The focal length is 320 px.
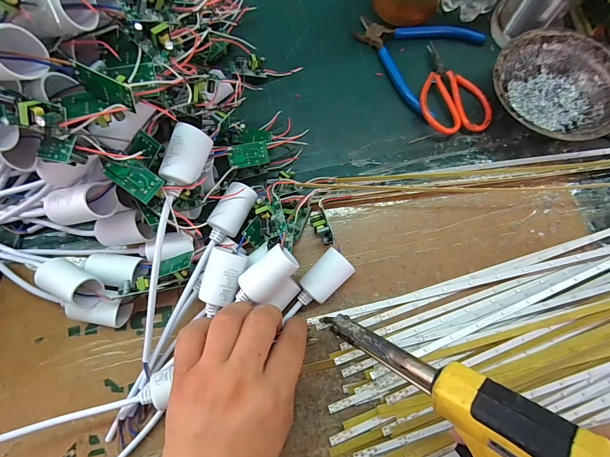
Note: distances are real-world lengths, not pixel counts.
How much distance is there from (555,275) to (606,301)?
3.9 centimetres

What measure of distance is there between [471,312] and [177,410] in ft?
0.811

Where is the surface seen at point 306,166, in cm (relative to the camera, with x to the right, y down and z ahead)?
(0.2, -6.4, 33.2)

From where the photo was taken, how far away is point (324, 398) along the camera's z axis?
268 millimetres

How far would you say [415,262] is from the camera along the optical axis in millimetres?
300

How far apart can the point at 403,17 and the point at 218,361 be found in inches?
17.18

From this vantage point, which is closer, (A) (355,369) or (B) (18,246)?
(A) (355,369)

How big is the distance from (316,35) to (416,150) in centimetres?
18.6

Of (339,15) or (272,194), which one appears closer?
(272,194)

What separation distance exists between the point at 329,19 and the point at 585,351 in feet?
1.402

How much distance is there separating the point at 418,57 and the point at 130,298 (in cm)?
39.7

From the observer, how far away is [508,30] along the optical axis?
0.375 metres

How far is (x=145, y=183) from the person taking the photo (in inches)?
8.98

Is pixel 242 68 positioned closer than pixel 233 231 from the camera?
No

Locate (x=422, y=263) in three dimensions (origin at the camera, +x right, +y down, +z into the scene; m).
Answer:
(0.111, 0.033, 0.299)

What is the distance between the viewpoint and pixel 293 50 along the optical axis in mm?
374

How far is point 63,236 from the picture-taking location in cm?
31.5

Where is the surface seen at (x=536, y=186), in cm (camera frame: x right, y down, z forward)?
(23.3, -4.3, 31.8)

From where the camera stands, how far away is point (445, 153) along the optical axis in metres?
0.335

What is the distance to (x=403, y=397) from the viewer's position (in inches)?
9.80

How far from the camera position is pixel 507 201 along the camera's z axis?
314 mm

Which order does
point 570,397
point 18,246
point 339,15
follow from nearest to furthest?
1. point 570,397
2. point 18,246
3. point 339,15

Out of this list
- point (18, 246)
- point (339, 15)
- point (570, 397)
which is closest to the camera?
point (570, 397)
